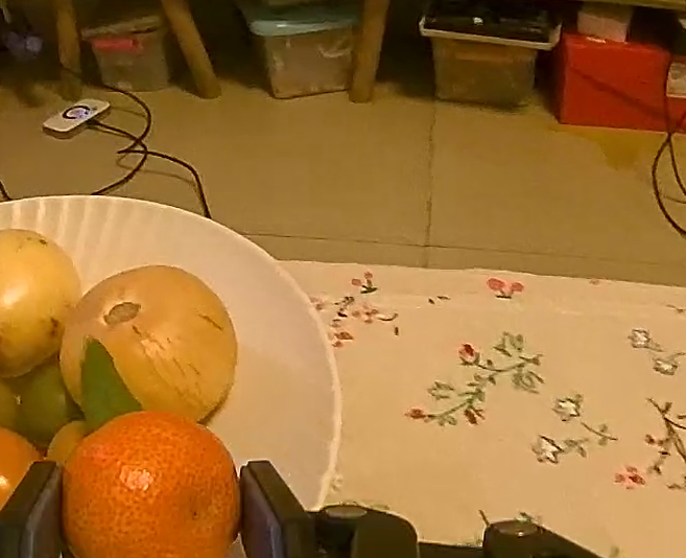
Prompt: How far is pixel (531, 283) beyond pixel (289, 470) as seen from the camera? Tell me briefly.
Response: The distance from the camera to pixel (531, 283) exceeds that to pixel (289, 470) by 4.2 inches.

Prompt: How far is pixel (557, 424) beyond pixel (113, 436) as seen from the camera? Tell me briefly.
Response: The distance from the camera to pixel (557, 424) exceeds that to pixel (113, 436) by 4.5 inches.

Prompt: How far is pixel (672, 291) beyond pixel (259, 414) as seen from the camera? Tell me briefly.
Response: The distance from the camera to pixel (672, 291) exceeds that to pixel (259, 414) by 3.2 inches.

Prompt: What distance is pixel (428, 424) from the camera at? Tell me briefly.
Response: Relative to the camera, pixel (428, 424) sits at a depth of 9.7 inches.

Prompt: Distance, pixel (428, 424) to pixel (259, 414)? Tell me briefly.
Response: Pixel (428, 424) and pixel (259, 414) are 2.4 inches apart.

